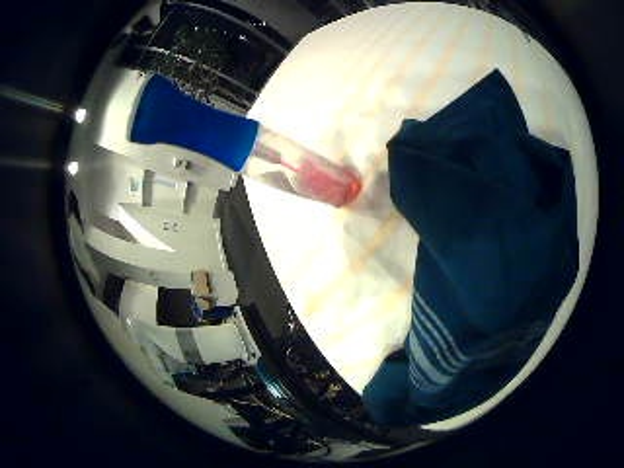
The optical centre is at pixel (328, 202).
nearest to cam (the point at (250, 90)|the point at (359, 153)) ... The point at (359, 153)
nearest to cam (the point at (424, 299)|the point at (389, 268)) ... The point at (424, 299)
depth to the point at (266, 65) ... 214.6 cm
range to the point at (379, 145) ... 20.0 cm
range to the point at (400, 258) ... 15.0 cm
